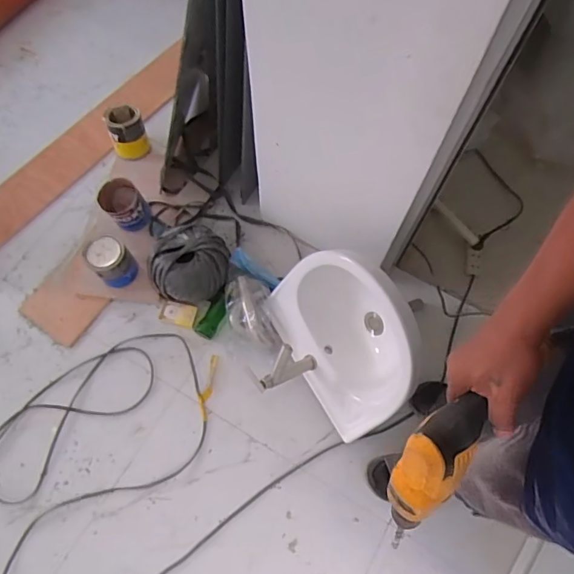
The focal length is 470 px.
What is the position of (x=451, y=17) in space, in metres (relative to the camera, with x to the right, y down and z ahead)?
(0.209, -0.343, 0.601)

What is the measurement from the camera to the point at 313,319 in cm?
116.4

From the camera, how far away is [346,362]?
1.129 m

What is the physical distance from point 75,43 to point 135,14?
23.3 cm

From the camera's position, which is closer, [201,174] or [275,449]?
[275,449]

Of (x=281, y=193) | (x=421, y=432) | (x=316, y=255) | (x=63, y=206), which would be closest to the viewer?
(x=421, y=432)

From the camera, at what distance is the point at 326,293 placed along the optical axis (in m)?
1.171

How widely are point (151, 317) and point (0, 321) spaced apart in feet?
1.318

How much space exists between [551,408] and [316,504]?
2.421 feet

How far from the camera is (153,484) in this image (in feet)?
3.654

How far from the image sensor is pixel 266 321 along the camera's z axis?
1.206 m

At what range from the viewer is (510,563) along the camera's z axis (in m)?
1.043

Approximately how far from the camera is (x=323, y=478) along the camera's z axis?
1122 mm

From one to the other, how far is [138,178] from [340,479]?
3.244ft

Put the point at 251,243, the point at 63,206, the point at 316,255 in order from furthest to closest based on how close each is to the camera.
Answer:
the point at 63,206, the point at 251,243, the point at 316,255

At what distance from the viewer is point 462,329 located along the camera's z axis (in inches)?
49.00

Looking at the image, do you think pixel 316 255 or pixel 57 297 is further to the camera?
pixel 57 297

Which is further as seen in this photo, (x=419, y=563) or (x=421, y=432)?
(x=419, y=563)

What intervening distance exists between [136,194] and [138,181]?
137 millimetres

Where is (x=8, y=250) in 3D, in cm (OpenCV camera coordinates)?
(-79.2, -10.4, 134.4)

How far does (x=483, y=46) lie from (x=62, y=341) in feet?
3.766

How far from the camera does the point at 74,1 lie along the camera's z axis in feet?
5.118

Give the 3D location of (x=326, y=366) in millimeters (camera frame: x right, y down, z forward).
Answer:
(94, 190, 1138)
